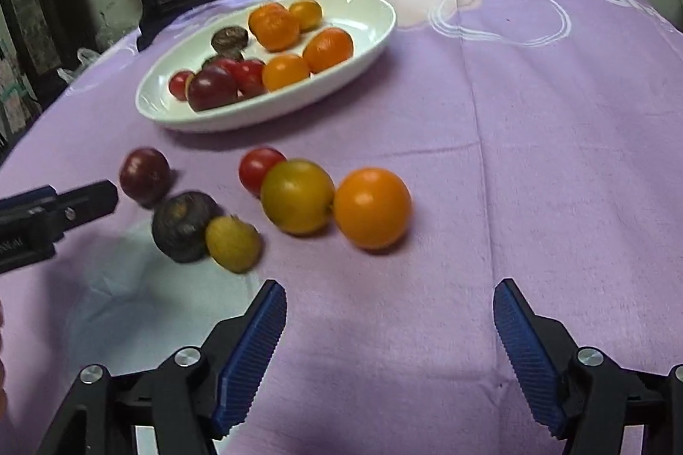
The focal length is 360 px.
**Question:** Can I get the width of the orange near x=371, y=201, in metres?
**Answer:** About 0.04 m.

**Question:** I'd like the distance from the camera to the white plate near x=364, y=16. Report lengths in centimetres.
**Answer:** About 34 cm.

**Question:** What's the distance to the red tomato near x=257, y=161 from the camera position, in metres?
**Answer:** About 0.20 m.

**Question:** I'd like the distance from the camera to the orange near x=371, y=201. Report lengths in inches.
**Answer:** About 6 in.

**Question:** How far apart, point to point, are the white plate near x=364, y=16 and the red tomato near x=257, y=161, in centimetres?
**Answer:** About 22 cm.

